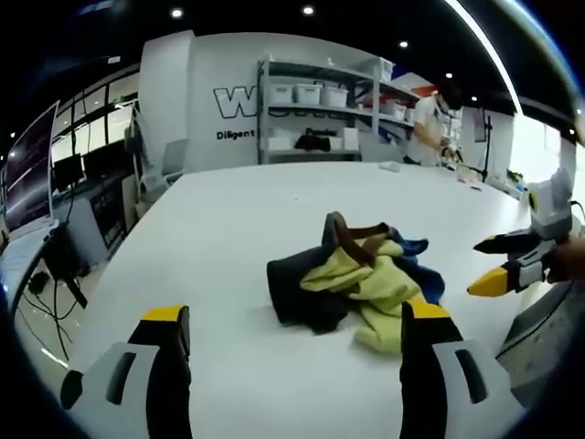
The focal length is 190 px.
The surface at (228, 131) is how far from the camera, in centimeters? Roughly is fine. 231 cm.
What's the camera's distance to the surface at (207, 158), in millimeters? 2337 mm.
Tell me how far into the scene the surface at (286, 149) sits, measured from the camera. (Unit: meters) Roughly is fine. 2.10 m.
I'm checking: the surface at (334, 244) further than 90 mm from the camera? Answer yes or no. Yes.
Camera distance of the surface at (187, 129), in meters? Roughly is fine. 2.08 m.
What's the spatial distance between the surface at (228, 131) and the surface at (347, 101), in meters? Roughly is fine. 1.93 m.
